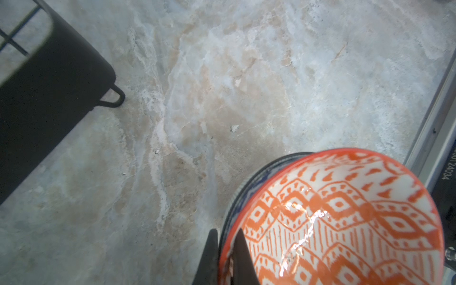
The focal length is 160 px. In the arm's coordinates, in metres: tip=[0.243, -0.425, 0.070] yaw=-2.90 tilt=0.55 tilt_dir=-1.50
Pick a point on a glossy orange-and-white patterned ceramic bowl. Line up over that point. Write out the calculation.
Glossy orange-and-white patterned ceramic bowl: pixel (345, 222)
Where the gripper would land: (222, 238)
Offset right in the image ~ 0.096 m
Offset up in the image ~ -0.002 m
Image right, in the arm's axes = (cos(yaw), sin(yaw)) = (cos(-2.90), sin(-2.90)) = (-0.971, -0.239)
Image up, in the arm's axes = (-sin(yaw), cos(yaw)) = (0.239, -0.971)
Move = offset right * image right + offset up * image up = 0.096 * (-0.971, -0.239) + (-0.002) * (0.239, -0.971) = (-0.094, -0.021) m
New position = tip + move = (0.243, -0.425) + (-0.094, -0.021) = (0.149, -0.446) m
Distance to move = sqrt((-0.094)**2 + (-0.021)**2) = 0.096 m
Already lined up (within 0.02 m)? 0.096 >= 0.02, so no
